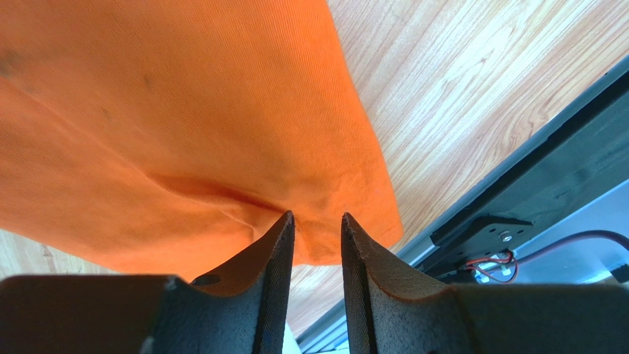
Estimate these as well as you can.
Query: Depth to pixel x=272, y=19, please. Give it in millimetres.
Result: That's 100 millimetres.
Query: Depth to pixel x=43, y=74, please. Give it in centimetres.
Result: Somewhere near 10.2 centimetres.
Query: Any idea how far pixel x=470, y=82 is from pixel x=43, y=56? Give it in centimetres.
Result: I get 16.6 centimetres.
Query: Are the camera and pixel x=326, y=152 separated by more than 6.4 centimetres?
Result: Yes.
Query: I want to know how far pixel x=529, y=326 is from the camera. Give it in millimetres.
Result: It's roughly 31 millimetres from the lens.
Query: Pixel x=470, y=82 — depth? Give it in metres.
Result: Depth: 0.150 metres.
